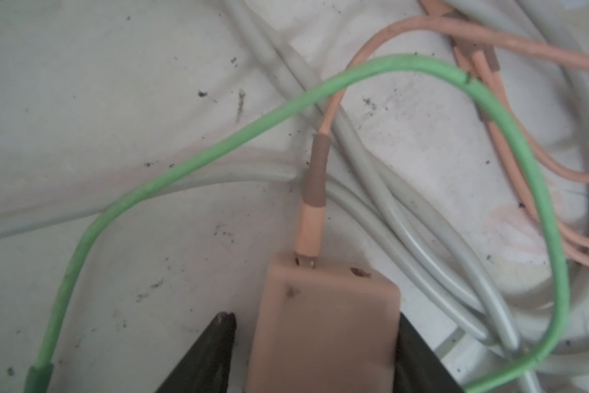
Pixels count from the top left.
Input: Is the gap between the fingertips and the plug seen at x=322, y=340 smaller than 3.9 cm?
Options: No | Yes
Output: Yes
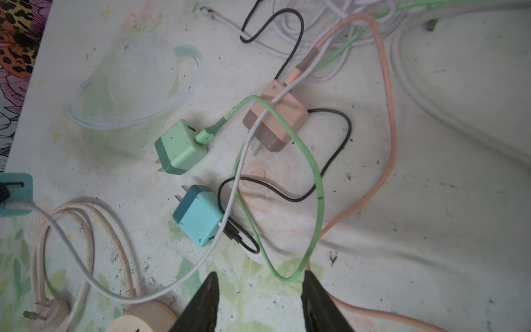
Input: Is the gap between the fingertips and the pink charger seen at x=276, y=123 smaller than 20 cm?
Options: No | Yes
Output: Yes
